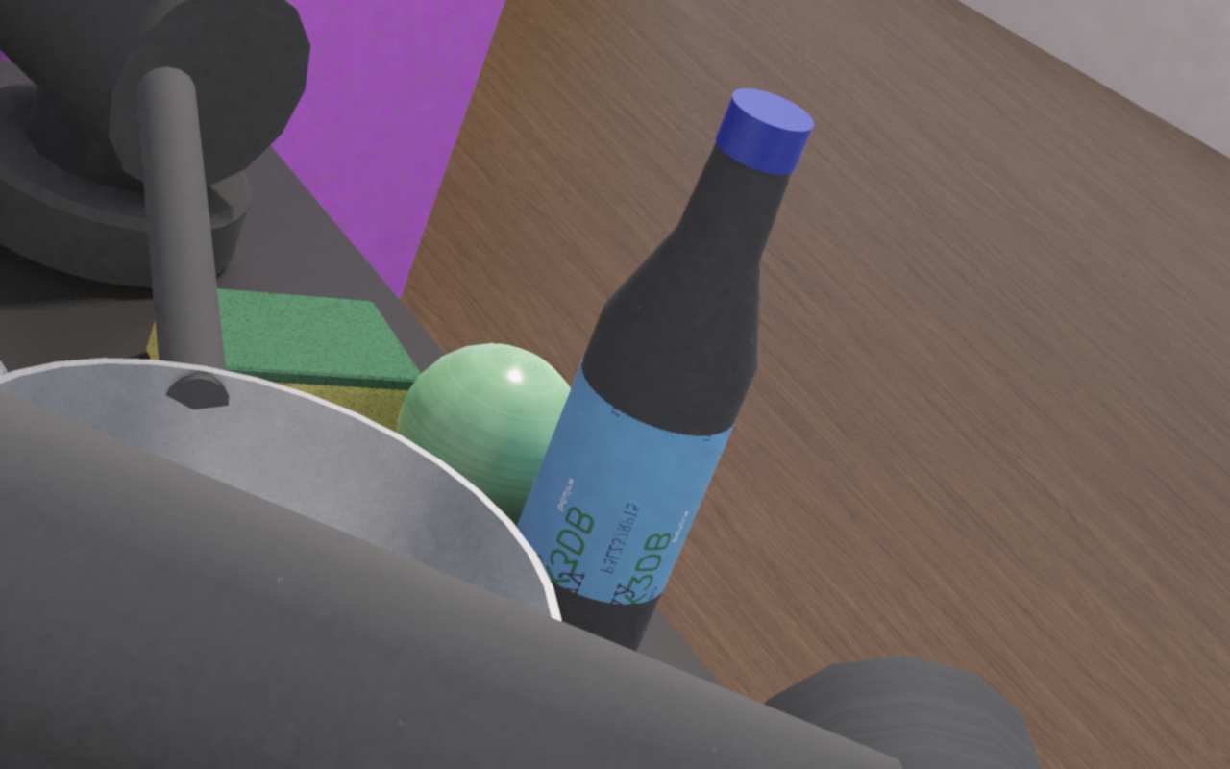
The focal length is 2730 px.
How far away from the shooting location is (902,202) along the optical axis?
3.521 meters

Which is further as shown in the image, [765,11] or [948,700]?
[765,11]

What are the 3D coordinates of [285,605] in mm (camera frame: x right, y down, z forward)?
(-59, 39, 488)

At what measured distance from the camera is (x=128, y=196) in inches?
45.70

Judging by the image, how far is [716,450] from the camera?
98.6 cm

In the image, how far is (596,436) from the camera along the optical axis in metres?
0.976

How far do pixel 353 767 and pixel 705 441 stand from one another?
0.486m

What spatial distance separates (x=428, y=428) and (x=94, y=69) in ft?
0.688

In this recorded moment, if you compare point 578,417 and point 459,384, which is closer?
point 578,417

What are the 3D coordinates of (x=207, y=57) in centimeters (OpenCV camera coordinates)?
(-16.8, -13.5, 112.6)

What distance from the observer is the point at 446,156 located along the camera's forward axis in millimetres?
2683

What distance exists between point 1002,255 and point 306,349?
246.2 cm

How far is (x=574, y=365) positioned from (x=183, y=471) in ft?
7.570

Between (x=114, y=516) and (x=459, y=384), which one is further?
(x=459, y=384)

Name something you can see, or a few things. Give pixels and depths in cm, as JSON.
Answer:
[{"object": "bottle", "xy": [663, 384], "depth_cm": 95.9}]

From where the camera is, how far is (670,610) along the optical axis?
8.034ft

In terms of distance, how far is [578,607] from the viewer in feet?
3.287

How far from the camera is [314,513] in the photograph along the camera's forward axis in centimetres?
91.6
